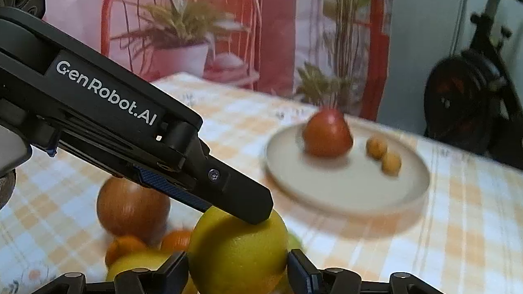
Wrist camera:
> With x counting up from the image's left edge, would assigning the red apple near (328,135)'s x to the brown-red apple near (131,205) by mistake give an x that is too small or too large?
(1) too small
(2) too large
(2)
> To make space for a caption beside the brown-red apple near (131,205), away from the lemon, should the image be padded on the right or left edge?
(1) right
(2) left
(2)
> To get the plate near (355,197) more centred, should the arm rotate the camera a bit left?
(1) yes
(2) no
(2)
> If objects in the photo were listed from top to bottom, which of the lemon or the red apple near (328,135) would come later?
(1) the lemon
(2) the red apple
(1)
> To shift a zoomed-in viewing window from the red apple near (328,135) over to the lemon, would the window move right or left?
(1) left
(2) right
(1)
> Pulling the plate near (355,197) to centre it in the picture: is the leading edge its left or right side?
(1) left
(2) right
(1)
